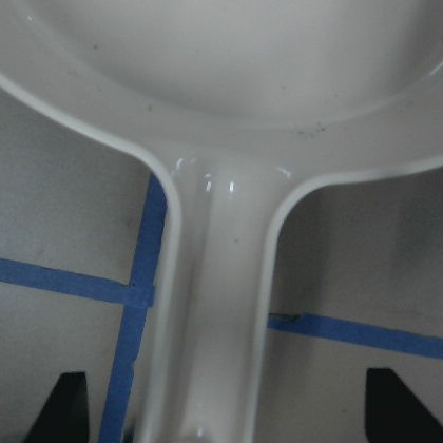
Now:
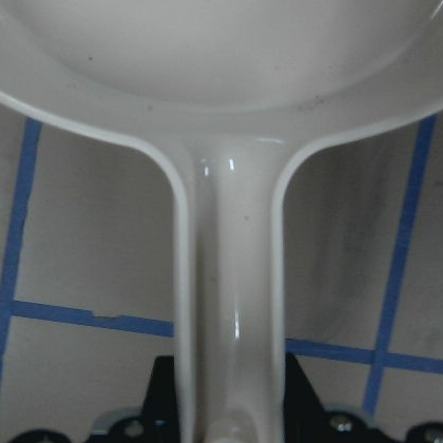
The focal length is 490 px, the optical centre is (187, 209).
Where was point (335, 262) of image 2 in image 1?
out of view
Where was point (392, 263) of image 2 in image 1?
out of view
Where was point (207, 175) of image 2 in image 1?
moved
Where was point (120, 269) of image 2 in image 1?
[310, 247]
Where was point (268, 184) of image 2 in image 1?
moved
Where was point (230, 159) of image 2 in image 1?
moved
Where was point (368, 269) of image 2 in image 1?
out of view
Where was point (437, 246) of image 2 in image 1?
out of view
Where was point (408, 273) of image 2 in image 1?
out of view
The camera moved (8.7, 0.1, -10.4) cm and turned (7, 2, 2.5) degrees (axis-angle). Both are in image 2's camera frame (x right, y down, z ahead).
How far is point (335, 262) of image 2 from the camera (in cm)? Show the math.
Same point in image 1: out of view, so can't triangulate
Depth ≈ 31.6 cm
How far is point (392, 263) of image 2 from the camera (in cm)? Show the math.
Same point in image 1: out of view, so can't triangulate
Depth ≈ 31.9 cm
